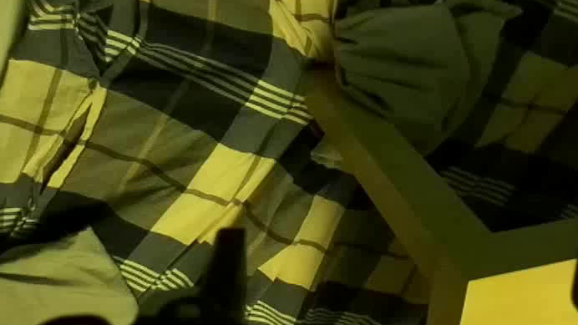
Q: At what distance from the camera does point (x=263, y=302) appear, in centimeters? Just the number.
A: 95.8
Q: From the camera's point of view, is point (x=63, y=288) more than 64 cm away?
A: yes
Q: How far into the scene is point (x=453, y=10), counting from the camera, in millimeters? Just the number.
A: 777
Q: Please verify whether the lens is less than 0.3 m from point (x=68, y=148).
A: no
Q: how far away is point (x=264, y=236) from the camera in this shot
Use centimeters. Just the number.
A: 85.8
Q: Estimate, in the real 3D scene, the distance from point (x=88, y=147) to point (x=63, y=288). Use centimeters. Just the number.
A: 19.3
